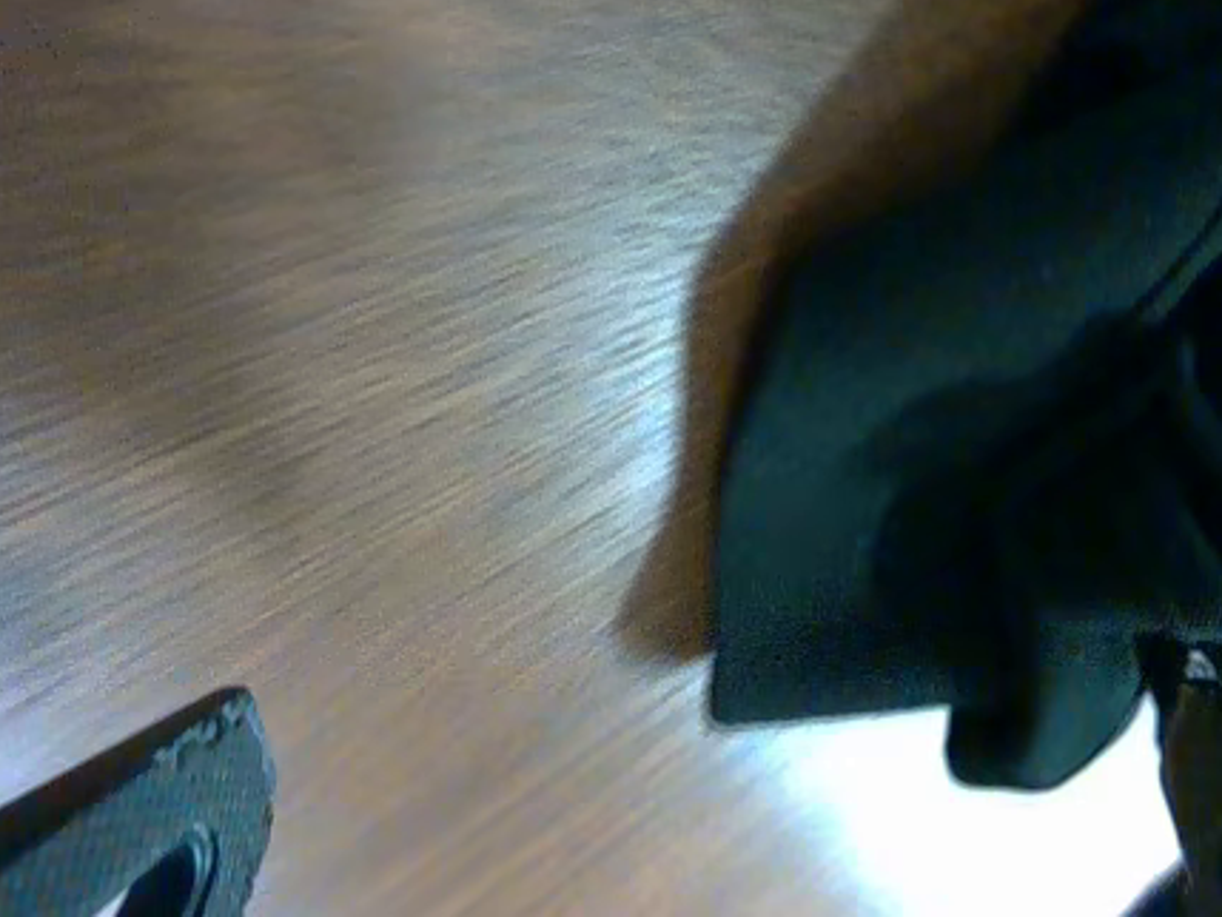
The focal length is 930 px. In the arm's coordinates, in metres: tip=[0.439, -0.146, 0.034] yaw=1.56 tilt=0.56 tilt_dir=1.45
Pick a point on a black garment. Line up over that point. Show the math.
Black garment: pixel (1206, 337)
Going straight down, the gripper lands at: (546, 516)
Offset right in the picture ≈ 0.102 m
Offset up in the picture ≈ 0.014 m
Picture right, in the arm's axes = (cos(yaw), sin(yaw)) = (cos(1.56), sin(1.56)) = (0.011, 1.000)
Picture up, in the arm's axes = (-sin(yaw), cos(yaw)) = (-1.000, 0.011)
Move = offset right × picture right + offset up × picture up = 0.102 × (0.011, 1.000) + 0.014 × (-1.000, 0.011) = (-0.013, 0.102) m
Goal = tip + move = (0.439, -0.146) + (-0.013, 0.102) = (0.426, -0.044) m
Distance to move = √((-0.013)² + 0.102²) = 0.103 m
Lined up to begin with (within 0.02 m)? 0.103 ≥ 0.02, so no
